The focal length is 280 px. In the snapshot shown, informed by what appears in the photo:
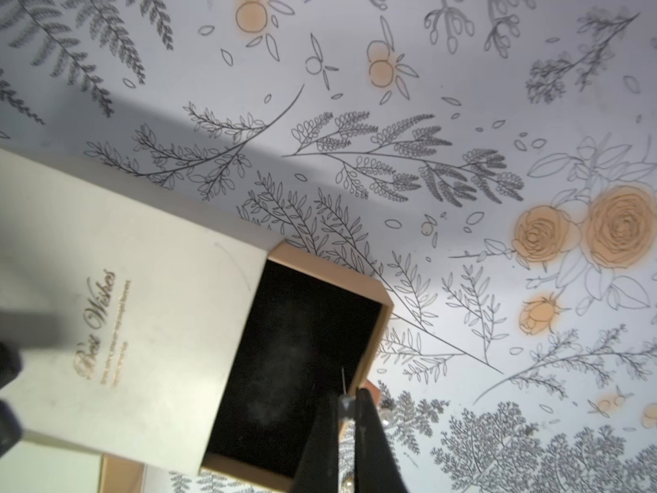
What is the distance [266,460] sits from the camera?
12.0cm

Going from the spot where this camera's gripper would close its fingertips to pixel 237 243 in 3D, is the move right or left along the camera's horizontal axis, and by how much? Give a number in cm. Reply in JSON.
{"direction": "left", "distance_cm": 3.7}

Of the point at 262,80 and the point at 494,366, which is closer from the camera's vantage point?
the point at 262,80

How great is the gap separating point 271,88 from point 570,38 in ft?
0.428

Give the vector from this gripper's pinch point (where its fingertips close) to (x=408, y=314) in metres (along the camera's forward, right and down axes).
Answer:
(0.042, 0.035, -0.020)

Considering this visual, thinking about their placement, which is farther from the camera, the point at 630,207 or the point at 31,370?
the point at 630,207

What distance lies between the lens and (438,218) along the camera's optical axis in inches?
5.05

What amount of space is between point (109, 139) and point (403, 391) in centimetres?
17.7

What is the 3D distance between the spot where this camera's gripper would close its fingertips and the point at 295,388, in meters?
0.028

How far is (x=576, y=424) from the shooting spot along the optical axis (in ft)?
0.480

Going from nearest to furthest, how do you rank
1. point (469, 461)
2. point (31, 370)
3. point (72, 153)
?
point (31, 370) → point (72, 153) → point (469, 461)

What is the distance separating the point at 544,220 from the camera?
12.8 centimetres

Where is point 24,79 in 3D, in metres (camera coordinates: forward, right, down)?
(0.121, -0.125, -0.064)

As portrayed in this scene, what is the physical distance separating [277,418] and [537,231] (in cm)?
14.4

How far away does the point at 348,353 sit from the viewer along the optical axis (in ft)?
0.364

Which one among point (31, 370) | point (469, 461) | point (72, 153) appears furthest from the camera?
point (469, 461)

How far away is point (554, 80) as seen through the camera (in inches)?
4.62

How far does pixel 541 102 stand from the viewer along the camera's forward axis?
119 mm

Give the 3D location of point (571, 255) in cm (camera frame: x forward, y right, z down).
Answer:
(13.1, 12.1, 0.4)

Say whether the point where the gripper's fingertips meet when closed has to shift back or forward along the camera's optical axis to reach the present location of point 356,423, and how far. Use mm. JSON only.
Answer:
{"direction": "back", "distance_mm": 17}

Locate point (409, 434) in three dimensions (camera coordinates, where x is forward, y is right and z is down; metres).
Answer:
(0.148, 0.044, 0.095)

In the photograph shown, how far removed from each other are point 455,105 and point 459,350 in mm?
110

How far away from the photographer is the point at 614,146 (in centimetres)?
12.2

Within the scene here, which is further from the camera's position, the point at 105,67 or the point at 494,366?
the point at 494,366

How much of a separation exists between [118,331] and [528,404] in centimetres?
19.5

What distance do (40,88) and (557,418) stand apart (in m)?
0.289

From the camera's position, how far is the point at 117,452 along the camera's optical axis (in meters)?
0.109
